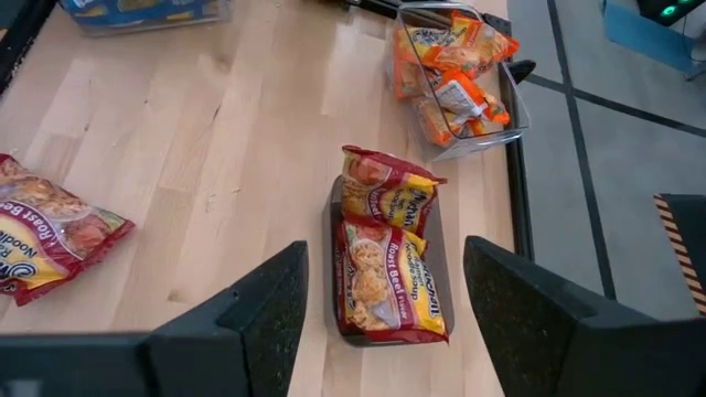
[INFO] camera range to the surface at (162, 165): 44.9 cm.
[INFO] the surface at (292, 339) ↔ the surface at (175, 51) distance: 54.6 cm.
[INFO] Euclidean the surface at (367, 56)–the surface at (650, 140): 243.1 cm.
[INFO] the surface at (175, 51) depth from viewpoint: 51.3 cm.
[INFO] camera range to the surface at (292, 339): 8.7 cm.
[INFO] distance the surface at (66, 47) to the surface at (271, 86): 26.7 cm.
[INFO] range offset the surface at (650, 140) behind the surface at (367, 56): 159.6 cm.
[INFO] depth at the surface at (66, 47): 46.8 cm.
